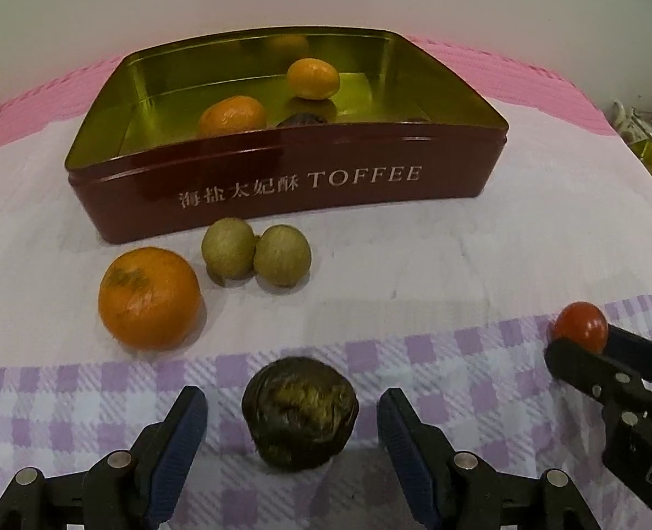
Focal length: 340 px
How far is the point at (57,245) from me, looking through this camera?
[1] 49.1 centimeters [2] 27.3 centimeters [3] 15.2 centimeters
3

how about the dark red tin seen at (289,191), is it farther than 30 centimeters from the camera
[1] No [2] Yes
1

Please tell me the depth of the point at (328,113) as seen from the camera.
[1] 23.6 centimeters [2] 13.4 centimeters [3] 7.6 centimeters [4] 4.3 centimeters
1

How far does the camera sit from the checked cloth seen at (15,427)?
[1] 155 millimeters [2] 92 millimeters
2

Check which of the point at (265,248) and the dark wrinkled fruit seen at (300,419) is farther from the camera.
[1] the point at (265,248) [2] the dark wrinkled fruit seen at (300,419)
1

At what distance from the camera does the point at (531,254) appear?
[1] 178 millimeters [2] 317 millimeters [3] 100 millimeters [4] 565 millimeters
1

